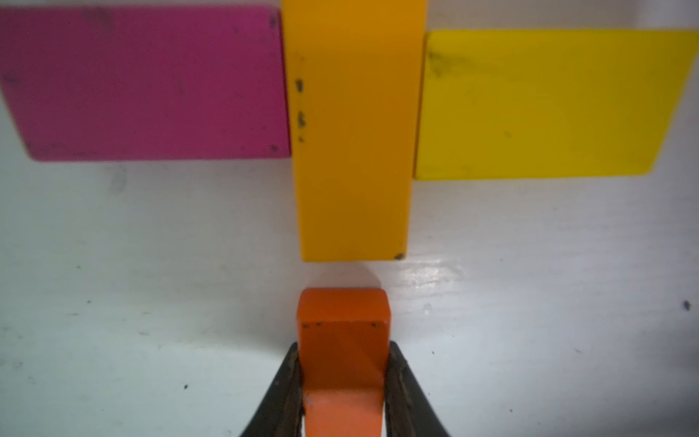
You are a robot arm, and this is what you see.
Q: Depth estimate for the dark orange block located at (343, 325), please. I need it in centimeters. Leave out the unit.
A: 8
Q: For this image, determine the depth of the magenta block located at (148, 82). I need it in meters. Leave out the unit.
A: 0.05
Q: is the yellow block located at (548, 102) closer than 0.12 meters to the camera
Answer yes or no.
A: Yes
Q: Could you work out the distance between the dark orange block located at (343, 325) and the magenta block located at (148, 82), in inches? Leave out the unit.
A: 3
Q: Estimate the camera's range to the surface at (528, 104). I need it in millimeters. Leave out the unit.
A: 56
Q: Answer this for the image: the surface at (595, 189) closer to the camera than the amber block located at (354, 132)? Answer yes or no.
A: No
